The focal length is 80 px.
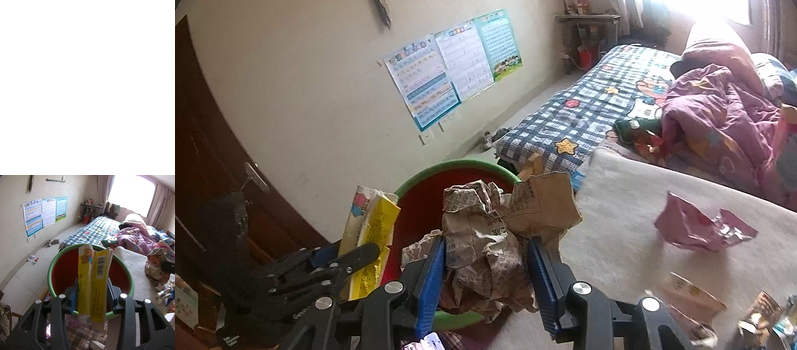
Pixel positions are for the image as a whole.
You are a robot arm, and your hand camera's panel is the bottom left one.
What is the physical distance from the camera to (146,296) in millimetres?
222

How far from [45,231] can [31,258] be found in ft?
1.983

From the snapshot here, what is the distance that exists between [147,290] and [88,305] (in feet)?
0.902

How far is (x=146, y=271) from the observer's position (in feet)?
0.978

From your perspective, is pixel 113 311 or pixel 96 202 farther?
pixel 96 202

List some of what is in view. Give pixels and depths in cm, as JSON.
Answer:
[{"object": "paper wad", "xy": [155, 267], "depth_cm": 25.7}, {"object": "flattened yellow carton", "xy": [95, 282], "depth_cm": 10.2}, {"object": "checked cover", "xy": [92, 231], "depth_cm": 122.8}]

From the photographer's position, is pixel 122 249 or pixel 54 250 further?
pixel 54 250

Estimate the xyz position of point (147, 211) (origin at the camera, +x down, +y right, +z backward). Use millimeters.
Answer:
(-1709, 1966, -1808)

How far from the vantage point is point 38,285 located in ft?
3.260

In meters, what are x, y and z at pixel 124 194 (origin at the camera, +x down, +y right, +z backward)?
(-2.194, 1.146, -1.786)

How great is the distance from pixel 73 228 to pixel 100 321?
2525 mm

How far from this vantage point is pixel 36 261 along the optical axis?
1265 mm

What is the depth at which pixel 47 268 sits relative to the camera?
47.69 inches

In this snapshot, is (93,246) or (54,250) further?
(54,250)

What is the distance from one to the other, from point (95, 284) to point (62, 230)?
7.193 feet

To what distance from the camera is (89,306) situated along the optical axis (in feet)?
0.313

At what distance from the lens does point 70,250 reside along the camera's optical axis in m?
0.264

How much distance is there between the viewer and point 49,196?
1.039 m
